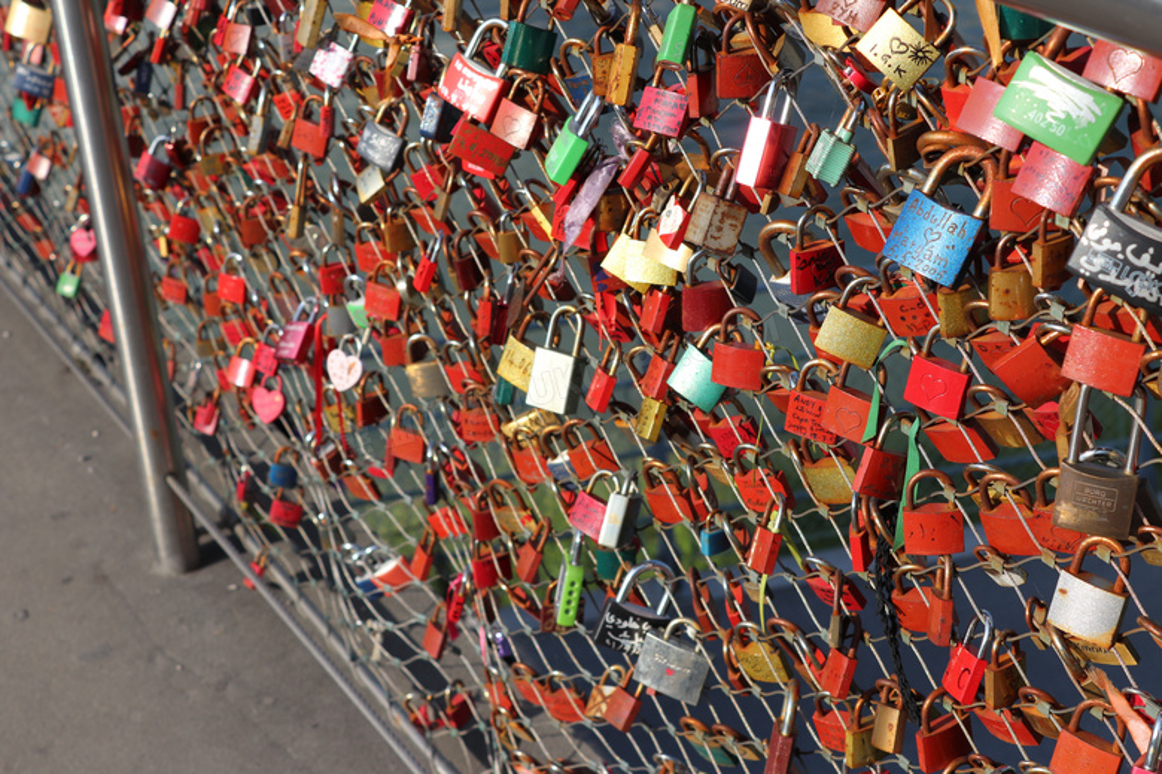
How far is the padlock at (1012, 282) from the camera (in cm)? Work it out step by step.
Edge pixels: (1012, 233), (1012, 320)
Actual size ≈ 6.1 cm
Apparent size = 320 - 233 = 87 px
Focal length ≈ 1020 px
Depth = focal length × actual size / apparent size = 1020 × 6.1 / 87 = 71.5 cm
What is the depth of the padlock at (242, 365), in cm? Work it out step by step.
Edge pixels: (243, 338), (241, 388)
Actual size ≈ 8.8 cm
Apparent size = √((243 - 241)² + (388 - 338)²) = 50 px
Depth = focal length × actual size / apparent size = 1020 × 8.8 / 50 = 179.5 cm
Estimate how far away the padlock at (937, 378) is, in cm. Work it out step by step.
Edge pixels: (937, 325), (915, 405)
Actual size ≈ 6.3 cm
Apparent size = √((937 - 915)² + (405 - 325)²) = 83 px
Depth = focal length × actual size / apparent size = 1020 × 6.3 / 83 = 77.4 cm
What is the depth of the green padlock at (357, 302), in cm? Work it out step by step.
Edge pixels: (354, 274), (359, 329)
Actual size ≈ 7.7 cm
Apparent size = √((359 - 354)² + (329 - 274)²) = 55 px
Depth = focal length × actual size / apparent size = 1020 × 7.7 / 55 = 142.8 cm
